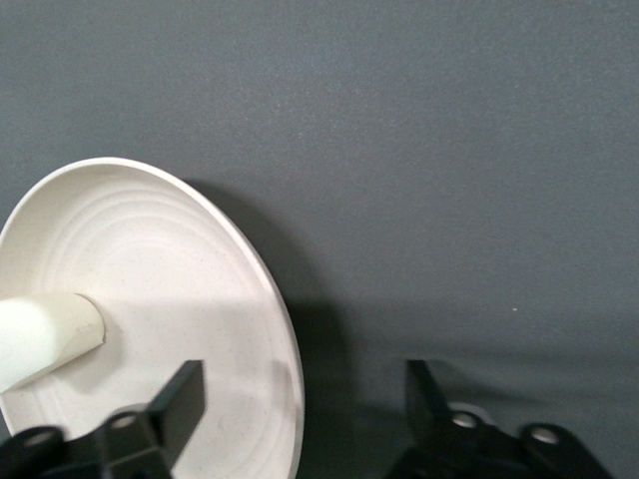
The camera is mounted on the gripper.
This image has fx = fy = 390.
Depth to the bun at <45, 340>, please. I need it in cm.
19 centimetres
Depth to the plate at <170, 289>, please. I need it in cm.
19 centimetres
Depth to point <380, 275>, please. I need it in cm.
16 centimetres
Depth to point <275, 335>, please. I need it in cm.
17 centimetres
